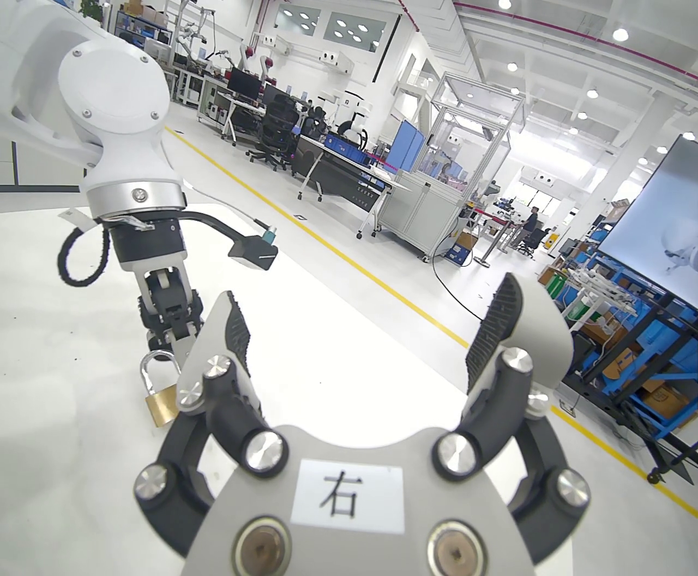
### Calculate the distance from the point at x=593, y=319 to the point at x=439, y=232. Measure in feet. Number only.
5.6

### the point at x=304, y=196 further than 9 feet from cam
Yep

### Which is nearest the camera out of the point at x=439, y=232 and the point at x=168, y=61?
point at x=439, y=232

